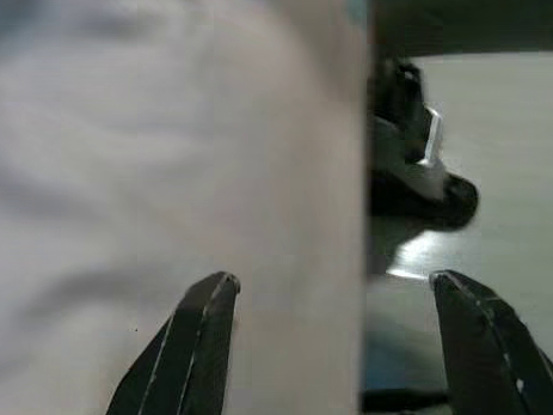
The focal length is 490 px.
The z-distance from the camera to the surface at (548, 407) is 6.8 centimeters.
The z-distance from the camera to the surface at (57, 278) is 11.7 centimeters.
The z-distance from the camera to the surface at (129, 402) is 7.1 centimeters.
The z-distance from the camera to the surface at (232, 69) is 15.6 centimeters.
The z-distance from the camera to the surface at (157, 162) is 13.1 centimeters.
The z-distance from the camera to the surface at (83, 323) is 11.4 centimeters.
